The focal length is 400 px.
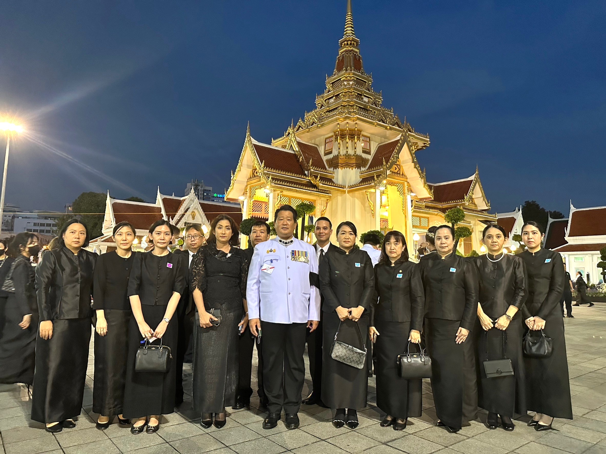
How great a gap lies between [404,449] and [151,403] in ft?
7.58

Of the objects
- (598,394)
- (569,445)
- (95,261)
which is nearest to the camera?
(569,445)

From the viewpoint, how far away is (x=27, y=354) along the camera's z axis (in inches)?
195

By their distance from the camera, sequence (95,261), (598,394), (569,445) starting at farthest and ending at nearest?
(598,394), (95,261), (569,445)

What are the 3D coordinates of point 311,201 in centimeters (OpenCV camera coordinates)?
(41, -130, 2023)

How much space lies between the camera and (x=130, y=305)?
3.89 m

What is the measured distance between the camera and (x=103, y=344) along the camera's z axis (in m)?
3.79

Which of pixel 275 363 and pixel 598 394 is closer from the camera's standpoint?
pixel 275 363

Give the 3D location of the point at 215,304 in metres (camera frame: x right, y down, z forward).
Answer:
(-0.86, 0.77, 3.95)

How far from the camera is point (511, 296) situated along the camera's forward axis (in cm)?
404

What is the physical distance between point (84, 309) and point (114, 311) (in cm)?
31

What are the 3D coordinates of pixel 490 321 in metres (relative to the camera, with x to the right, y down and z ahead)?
(1.88, 0.95, 4.00)

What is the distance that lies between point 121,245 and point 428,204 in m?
23.1

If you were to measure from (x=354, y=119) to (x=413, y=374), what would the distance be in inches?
735

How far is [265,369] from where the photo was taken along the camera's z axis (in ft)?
13.1

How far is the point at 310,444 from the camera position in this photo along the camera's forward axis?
3428mm

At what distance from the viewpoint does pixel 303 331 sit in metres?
4.10

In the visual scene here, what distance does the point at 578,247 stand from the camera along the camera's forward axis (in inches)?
1126

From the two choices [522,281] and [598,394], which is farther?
[598,394]

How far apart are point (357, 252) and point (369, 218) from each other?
1614 cm

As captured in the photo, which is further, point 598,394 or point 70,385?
point 598,394

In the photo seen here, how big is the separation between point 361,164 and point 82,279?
1851 centimetres

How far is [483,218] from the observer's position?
1075 inches
